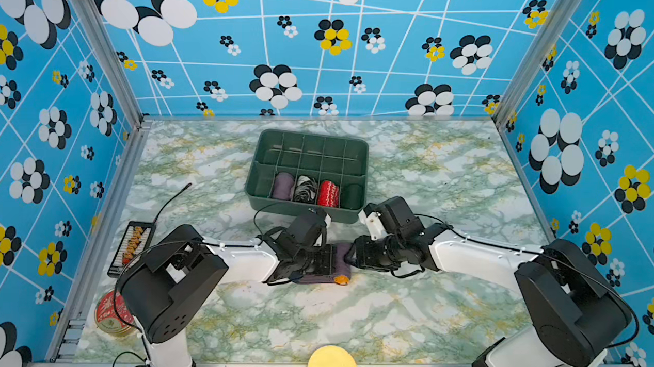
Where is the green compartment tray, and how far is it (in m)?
(325, 172), 1.008 m
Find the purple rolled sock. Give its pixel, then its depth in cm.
(284, 181), 99.8 cm
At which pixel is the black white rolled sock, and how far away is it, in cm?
(305, 188), 97.8 cm
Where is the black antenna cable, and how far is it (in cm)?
(188, 185), 106.2 cm
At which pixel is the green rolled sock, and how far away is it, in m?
(351, 190), 0.987 m
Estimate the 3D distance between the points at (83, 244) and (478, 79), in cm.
121.3
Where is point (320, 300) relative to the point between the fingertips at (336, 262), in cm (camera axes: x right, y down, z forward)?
-4.0, 7.4, -4.1
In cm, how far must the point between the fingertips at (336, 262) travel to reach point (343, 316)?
12.1
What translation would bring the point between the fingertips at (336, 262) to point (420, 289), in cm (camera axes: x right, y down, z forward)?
19.2, 5.5, -2.8
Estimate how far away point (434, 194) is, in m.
1.04
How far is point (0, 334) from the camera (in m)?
0.72
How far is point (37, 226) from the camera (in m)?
0.80
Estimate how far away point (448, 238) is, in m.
0.64
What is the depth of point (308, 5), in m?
0.98
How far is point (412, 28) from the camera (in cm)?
102.6
